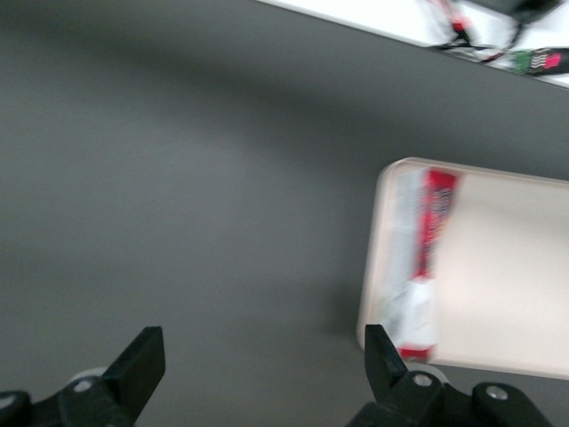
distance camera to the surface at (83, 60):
0.450 metres
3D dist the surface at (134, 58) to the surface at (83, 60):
0.066 metres
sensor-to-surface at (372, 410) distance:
0.084 metres
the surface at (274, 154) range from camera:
0.466 metres
